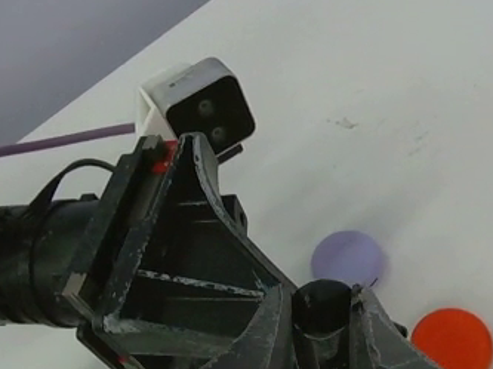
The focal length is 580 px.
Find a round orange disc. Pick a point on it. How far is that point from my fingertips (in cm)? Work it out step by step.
Where the fingertips would meet: pixel (324, 298), depth ≈ 14.9 cm
Round orange disc: pixel (452, 335), depth ≈ 34.0 cm
Forward = object depth - fingertip depth = 34.0 - 14.9 = 19.1 cm
Right of the fingertips ≈ 7.3 cm
Down from the fingertips ≈ 4.3 cm
Total distance = √(forward² + right² + down²) = √(19.1² + 7.3² + 4.3²) = 20.9 cm
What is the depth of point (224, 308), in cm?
21.2
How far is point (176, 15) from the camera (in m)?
0.67
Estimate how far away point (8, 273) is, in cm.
23.8
